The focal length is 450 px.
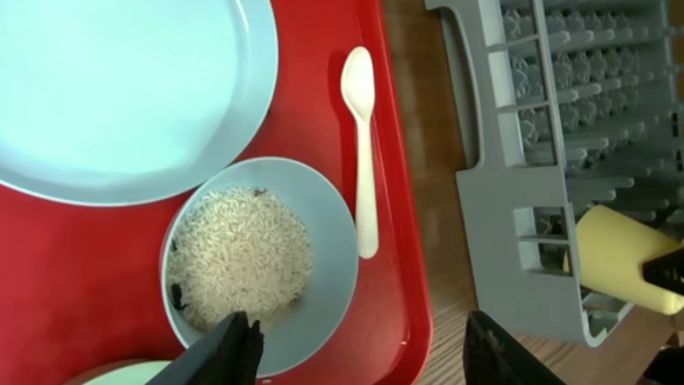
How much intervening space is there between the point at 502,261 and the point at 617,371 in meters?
0.40

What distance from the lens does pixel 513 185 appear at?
0.38 metres

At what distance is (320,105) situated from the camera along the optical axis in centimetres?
32.4

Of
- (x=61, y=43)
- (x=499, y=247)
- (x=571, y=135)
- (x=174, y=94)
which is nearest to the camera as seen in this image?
(x=61, y=43)

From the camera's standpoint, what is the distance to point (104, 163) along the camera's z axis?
9.36 inches

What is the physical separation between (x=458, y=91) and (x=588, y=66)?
0.797 feet

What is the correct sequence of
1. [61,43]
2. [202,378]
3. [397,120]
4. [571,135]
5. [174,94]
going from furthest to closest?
[571,135]
[397,120]
[174,94]
[61,43]
[202,378]

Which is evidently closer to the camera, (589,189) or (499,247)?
(499,247)

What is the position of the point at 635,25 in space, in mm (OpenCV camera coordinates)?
(424, -241, 614)

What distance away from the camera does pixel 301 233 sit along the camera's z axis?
0.966 feet

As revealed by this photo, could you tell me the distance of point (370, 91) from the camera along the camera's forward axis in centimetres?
34.0

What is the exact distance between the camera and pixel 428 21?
40.1 centimetres

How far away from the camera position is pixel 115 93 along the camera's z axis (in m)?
0.24

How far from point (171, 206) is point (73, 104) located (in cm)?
7.2

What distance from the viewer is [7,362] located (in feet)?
0.71

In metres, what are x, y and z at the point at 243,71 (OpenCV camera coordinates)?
(-0.061, -0.076, 0.280)

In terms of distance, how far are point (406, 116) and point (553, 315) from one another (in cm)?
21.3

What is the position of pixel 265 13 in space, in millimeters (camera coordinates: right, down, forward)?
(-48, -113, 280)

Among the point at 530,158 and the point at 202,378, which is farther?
the point at 530,158

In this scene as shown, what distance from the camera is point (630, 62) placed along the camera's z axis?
24.45 inches

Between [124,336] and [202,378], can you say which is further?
[124,336]

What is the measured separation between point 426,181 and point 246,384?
32.5cm

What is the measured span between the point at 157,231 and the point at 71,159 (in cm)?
5.8
